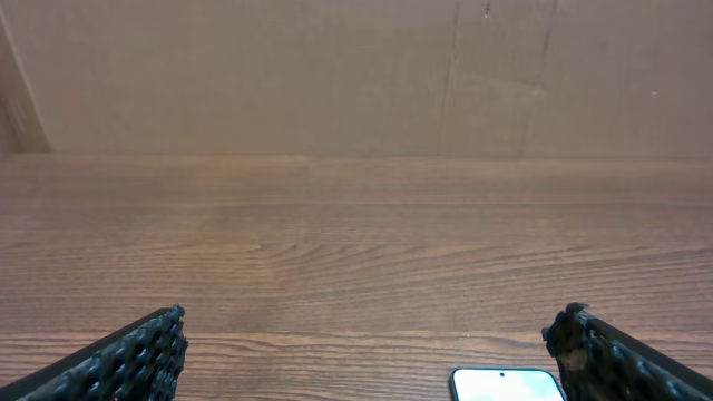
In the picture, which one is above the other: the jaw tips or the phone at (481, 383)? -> The jaw tips
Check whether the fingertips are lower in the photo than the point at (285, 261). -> Yes
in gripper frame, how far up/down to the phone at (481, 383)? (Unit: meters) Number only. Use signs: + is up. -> -0.157
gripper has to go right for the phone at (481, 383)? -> Yes
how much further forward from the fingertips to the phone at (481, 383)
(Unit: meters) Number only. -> 0.102
